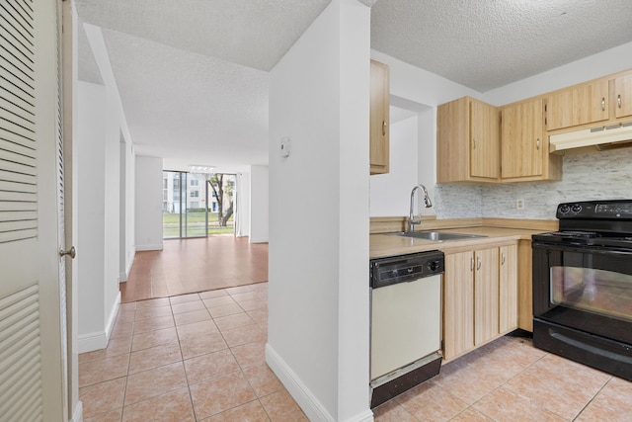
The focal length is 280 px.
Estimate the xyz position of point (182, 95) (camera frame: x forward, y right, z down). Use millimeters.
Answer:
(3219, -1532, -1322)

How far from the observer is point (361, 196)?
1396 mm

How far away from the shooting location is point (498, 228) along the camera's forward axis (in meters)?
2.99

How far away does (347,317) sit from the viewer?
1.34 metres

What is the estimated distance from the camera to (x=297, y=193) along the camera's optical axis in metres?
1.68

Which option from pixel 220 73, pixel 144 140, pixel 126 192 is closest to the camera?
pixel 220 73

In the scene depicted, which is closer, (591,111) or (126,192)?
(591,111)

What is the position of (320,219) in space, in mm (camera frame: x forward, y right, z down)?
(1447, 23, 46)

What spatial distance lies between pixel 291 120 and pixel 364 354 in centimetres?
138

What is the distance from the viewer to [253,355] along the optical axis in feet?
7.07

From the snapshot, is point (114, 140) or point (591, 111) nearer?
point (591, 111)

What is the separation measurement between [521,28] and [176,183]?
9.33 metres

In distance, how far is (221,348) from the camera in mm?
2260

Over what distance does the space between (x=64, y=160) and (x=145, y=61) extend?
169cm

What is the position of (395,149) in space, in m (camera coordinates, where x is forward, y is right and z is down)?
(3.47, 0.98, -0.76)

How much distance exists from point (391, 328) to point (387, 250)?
16.7 inches

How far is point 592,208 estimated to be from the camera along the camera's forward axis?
232 cm

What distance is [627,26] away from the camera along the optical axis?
2.06m

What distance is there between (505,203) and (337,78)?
2683mm

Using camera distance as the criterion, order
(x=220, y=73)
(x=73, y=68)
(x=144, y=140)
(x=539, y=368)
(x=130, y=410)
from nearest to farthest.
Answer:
(x=73, y=68)
(x=130, y=410)
(x=539, y=368)
(x=220, y=73)
(x=144, y=140)

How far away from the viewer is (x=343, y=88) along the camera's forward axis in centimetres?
131

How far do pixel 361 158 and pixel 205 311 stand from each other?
101 inches

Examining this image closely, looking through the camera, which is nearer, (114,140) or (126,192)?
(114,140)
